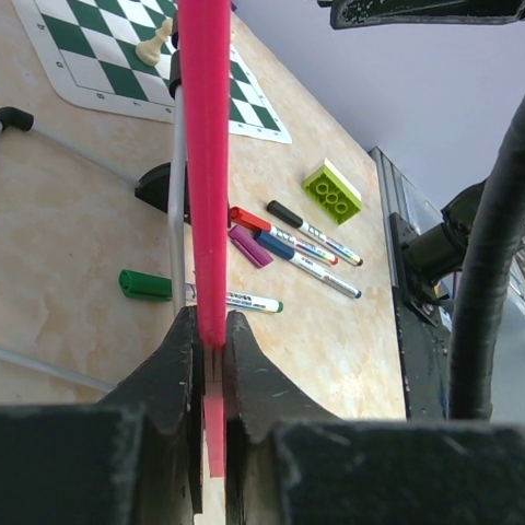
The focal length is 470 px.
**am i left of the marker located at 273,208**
yes

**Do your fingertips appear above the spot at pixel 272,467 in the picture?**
yes

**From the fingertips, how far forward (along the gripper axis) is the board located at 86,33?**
0.319 meters

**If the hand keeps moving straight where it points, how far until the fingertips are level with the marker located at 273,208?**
0.243 meters

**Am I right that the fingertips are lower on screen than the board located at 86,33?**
yes

